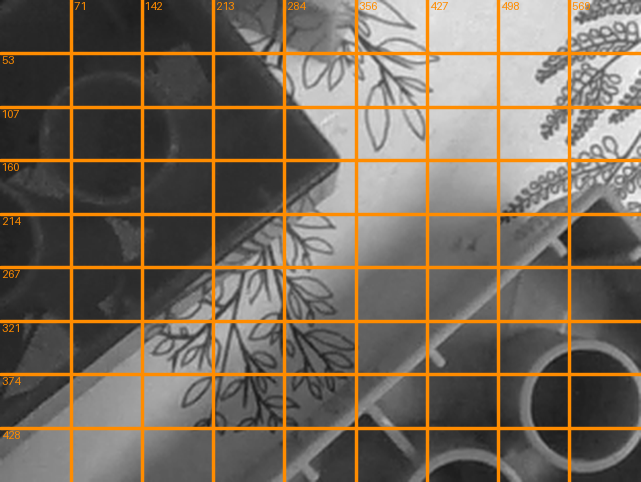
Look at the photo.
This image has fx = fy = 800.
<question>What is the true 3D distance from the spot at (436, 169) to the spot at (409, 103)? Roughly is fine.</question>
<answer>1 centimetre.</answer>
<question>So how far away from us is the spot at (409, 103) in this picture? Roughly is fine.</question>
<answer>10 centimetres.</answer>
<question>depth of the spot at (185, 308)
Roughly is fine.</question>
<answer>10 centimetres.</answer>
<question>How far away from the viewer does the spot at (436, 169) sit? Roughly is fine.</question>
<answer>10 centimetres.</answer>
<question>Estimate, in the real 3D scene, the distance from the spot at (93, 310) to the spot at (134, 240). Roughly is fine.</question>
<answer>1 centimetre.</answer>
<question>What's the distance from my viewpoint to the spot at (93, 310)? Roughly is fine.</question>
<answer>9 centimetres.</answer>
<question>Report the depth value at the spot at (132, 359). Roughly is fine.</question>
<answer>10 centimetres.</answer>
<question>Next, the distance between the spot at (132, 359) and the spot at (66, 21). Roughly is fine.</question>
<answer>4 centimetres.</answer>
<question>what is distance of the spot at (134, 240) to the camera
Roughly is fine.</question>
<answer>9 centimetres.</answer>
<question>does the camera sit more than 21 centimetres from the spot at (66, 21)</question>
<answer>No.</answer>
